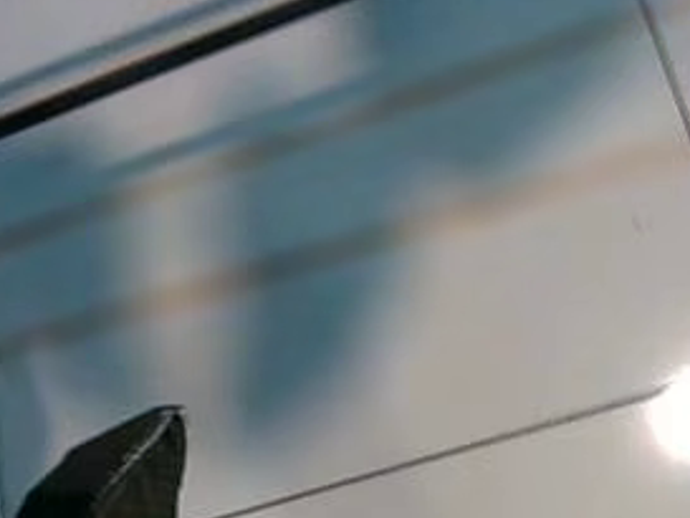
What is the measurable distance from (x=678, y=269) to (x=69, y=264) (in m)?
0.466

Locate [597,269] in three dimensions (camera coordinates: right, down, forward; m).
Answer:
(0.170, 0.007, 0.683)

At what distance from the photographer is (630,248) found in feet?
2.226

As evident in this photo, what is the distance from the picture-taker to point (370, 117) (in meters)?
0.773

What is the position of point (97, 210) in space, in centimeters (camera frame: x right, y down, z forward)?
(-19.5, -3.7, 82.8)

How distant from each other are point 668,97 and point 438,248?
0.190 metres

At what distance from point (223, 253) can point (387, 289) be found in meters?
0.135

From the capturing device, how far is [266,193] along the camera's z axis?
2.584 feet

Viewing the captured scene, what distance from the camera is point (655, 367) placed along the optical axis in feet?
2.139

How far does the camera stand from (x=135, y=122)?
2.736ft

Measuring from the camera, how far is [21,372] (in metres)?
0.816

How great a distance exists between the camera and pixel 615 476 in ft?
2.109

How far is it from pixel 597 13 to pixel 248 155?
10.98 inches

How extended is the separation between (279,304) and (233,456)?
115 mm

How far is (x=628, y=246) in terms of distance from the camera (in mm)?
680

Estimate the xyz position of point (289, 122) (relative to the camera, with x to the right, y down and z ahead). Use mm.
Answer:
(-42, -103, 793)

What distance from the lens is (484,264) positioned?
715mm

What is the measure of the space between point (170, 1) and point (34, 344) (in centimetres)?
29.4
